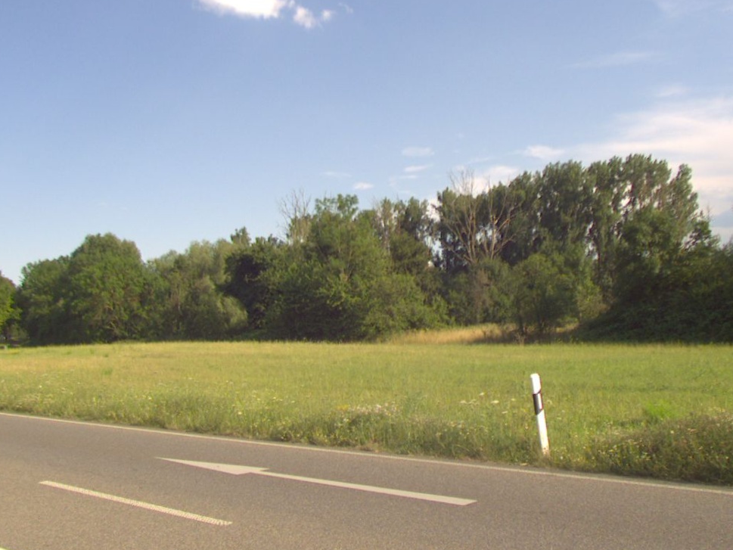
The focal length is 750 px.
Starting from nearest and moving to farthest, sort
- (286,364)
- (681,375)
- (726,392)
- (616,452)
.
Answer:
(616,452) → (726,392) → (681,375) → (286,364)

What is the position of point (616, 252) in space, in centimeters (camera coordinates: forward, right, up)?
(4527, 1472, 125)

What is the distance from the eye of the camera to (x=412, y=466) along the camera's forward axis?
348 inches

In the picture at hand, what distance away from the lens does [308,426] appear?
11.6 meters

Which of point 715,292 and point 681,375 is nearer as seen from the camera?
point 681,375

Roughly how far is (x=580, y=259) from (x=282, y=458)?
59926 millimetres

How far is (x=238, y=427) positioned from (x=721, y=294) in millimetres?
36040

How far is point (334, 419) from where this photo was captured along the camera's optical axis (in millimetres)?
11801

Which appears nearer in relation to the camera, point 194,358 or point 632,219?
point 194,358

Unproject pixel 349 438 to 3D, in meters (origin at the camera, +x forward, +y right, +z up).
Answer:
(10.79, -0.25, -2.30)

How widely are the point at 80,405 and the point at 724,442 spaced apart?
13.0 metres

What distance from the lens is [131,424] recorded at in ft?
47.1

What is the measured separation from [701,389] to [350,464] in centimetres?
888

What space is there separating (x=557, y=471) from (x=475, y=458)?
126cm

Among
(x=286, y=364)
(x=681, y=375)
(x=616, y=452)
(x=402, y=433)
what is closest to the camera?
(x=616, y=452)

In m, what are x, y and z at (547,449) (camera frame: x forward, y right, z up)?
(9.04, 2.17, -2.05)

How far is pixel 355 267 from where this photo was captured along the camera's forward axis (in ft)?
229

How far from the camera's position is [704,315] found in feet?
135

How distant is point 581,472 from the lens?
8.08 meters

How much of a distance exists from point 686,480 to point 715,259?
3700 cm

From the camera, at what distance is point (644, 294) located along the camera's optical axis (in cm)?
4591

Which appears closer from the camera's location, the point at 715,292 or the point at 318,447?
the point at 318,447

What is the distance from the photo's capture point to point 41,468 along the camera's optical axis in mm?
9356
